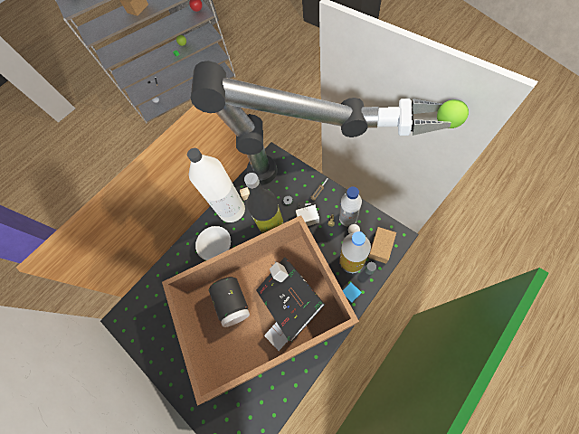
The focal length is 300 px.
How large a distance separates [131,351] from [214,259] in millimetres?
357

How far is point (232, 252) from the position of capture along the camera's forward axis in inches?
31.22

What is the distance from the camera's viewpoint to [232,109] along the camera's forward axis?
0.726 meters

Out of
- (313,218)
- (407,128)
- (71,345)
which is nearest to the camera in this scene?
(71,345)

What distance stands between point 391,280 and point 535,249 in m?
0.809

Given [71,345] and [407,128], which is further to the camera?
[407,128]

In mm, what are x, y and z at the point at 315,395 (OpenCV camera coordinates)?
(129, 892, 1517)

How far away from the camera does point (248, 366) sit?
789 mm

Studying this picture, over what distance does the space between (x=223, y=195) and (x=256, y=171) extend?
0.633 feet

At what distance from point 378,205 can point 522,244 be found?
87.6 cm

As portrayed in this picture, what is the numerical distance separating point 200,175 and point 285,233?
0.273 m

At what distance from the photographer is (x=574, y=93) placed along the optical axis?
6.721 ft

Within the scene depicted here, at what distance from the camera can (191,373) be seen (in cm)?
68.8

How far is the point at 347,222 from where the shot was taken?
887mm

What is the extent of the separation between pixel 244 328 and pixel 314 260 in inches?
10.54

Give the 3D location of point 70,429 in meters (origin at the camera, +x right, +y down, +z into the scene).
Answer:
(-0.353, 0.341, 0.489)

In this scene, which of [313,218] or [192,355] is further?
[313,218]

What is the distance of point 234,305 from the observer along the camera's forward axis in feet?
2.552

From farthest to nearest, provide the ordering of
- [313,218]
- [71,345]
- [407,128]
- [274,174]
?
[274,174] → [313,218] → [407,128] → [71,345]

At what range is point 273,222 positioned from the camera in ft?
2.675

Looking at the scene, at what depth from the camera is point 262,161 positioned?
92.3 cm

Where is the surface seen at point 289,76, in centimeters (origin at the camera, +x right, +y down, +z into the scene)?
(-0.4, -110.9, 239.6)
